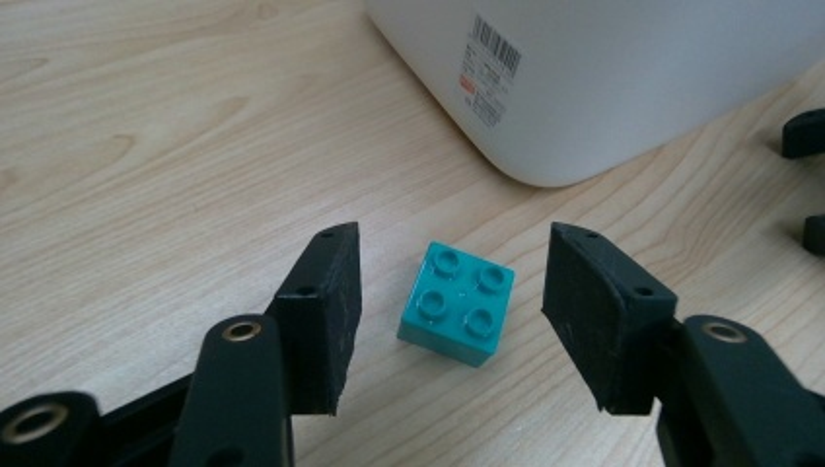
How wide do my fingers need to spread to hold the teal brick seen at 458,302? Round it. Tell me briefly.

Looks like 3 cm.

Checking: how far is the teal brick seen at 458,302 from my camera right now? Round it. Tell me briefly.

14 cm from the camera.

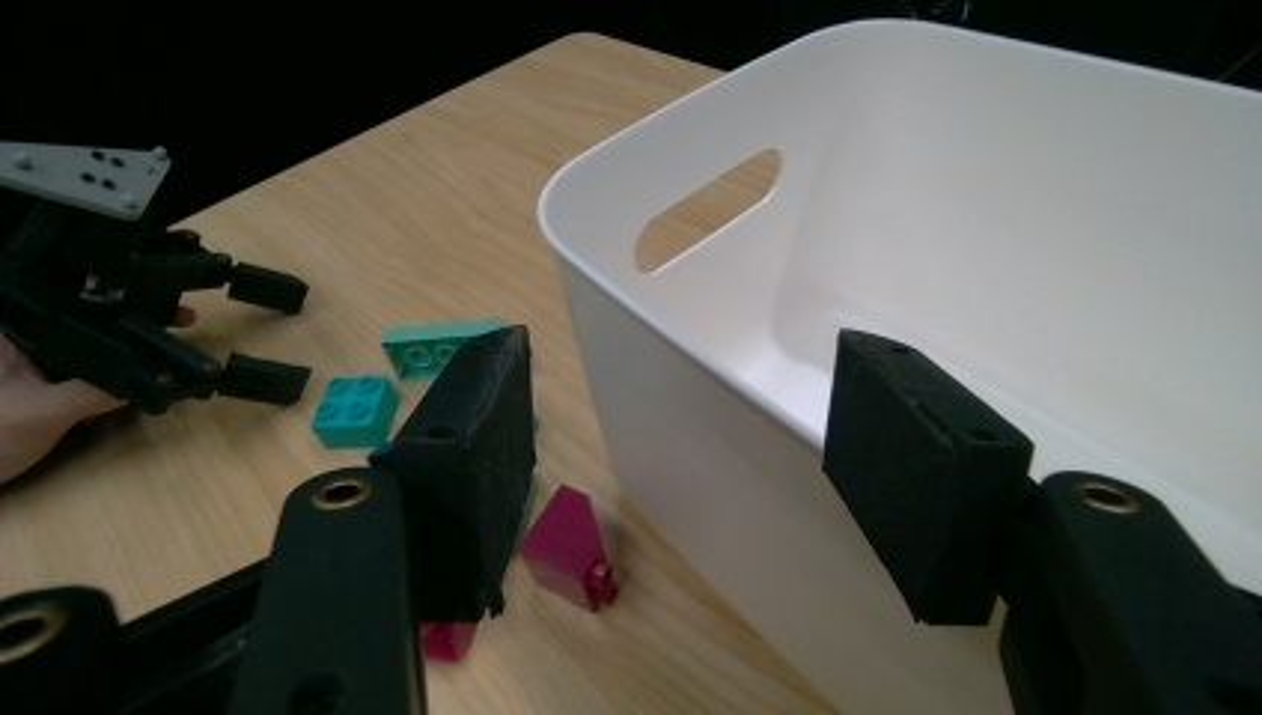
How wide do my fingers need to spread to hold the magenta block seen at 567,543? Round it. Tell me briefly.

Looks like 3 cm.

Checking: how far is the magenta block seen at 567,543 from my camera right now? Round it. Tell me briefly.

24 cm from the camera.

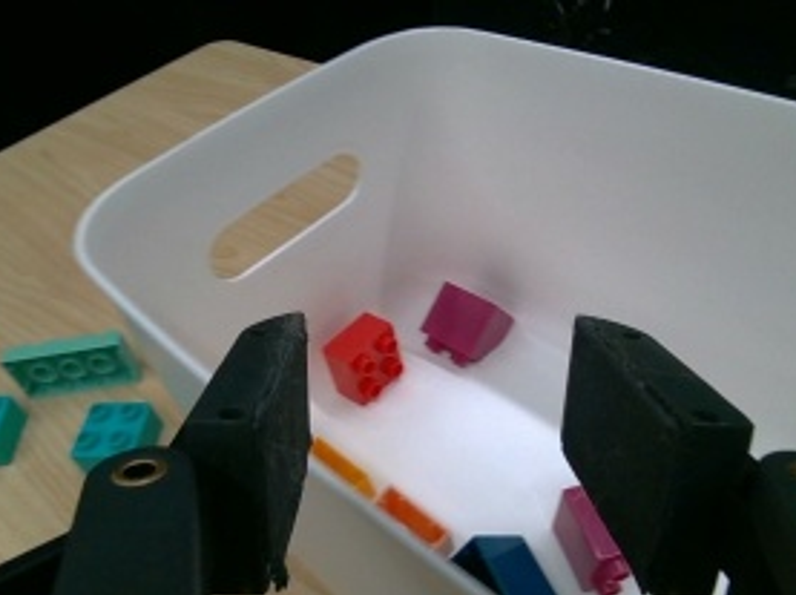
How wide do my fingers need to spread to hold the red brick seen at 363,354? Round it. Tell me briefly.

Looks like 4 cm.

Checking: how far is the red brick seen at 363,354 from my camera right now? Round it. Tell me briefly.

29 cm from the camera.

